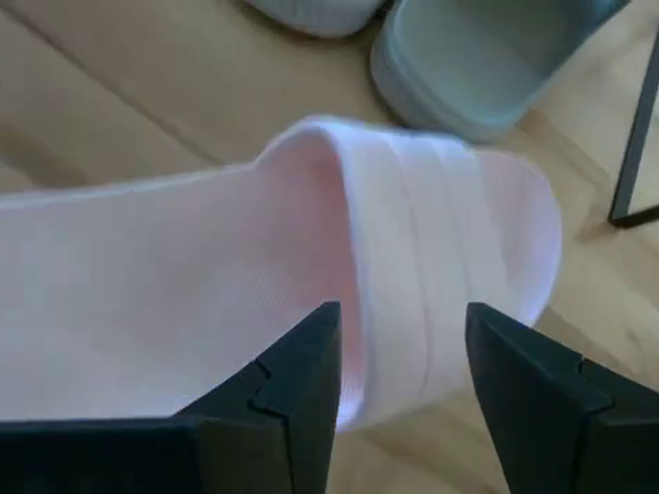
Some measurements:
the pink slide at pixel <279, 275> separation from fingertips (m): 0.06
